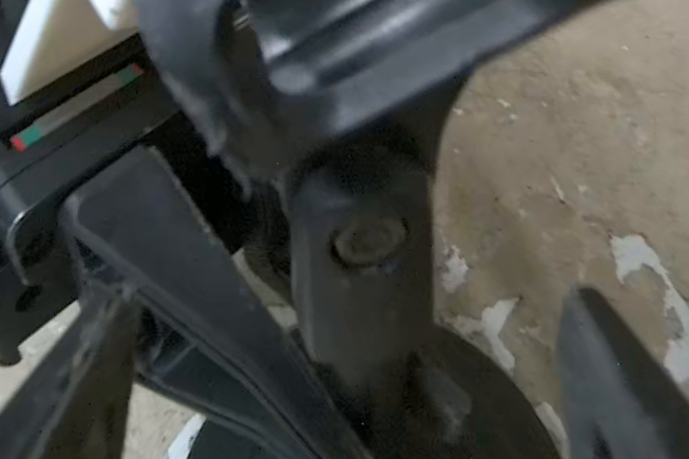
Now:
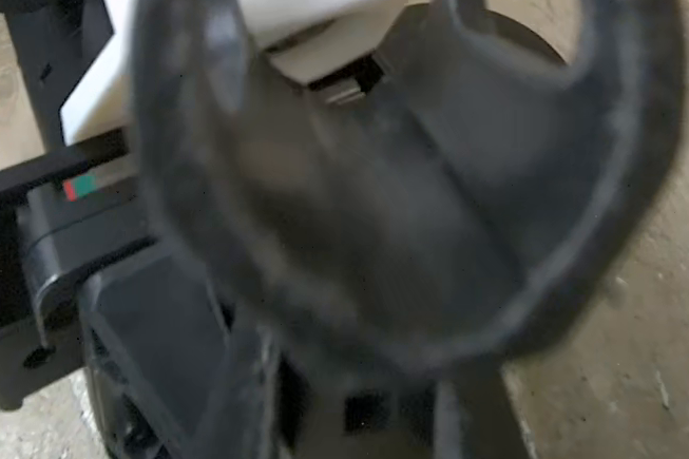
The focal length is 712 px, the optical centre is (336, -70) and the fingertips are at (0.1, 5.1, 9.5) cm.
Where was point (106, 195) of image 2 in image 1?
[55, 137]
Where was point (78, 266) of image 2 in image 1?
[47, 195]
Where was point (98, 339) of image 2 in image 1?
[87, 250]
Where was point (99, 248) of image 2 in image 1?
[63, 177]
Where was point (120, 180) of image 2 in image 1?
[69, 120]
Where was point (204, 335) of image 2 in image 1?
[181, 221]
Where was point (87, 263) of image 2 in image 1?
[56, 190]
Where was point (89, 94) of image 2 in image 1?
[25, 47]
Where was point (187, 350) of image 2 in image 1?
[172, 237]
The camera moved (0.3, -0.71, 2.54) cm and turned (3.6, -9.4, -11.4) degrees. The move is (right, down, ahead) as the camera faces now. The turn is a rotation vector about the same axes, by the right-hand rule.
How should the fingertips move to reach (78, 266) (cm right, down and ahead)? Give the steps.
Match in image 1: (47, 195)
Lens distortion: small
Corrected for the turn = (47, 195) rotated by (-3.6, 9.4, 11.4) degrees = (122, 181)
Shift in y = 181 - 266 = -85 px
Pixels from centre = 181 - (-70) = 251 px
Depth = (focal length * move down - pixels from centre * move ahead) / shift = (712 * (-0.71) - 251 * 2.54) / (-85) = (-505.52 - 637.54) / (-85) = -1143.06 / (-85) = 13.4 cm
Right of the camera ≈ -4.9 cm
Down from the camera ≈ 5.9 cm
From the fingertips = (right, down, depth) - fingertips = (-4.9, 5.9, 13.4) - (0.1, 5.1, 9.5) = (-5.0, 0.8, 3.9) cm
Is that point where the fingertips would close? no
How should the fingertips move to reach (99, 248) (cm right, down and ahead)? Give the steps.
Match in image 1: (63, 177)
Lens distortion: small
Corrected for the turn = (63, 177) rotated by (-3.6, 9.4, 11.4) degrees = (140, 167)
Shift in y = 167 - 248 = -81 px
Pixels from centre = 167 - (-70) = 237 px
Depth = (focal length * move down - pixels from centre * move ahead) / shift = (712 * (-0.71) - 237 * 2.54) / (-81) = (-505.52 - 601.98) / (-81) = -1107.5 / (-81) = 13.7 cm
Right of the camera ≈ -4.6 cm
Down from the camera ≈ 5.7 cm
From the fingertips = (right, down, depth) - fingertips = (-4.6, 5.7, 13.7) - (0.1, 5.1, 9.5) = (-4.7, 0.6, 4.2) cm
Is that point where the fingertips would close? no
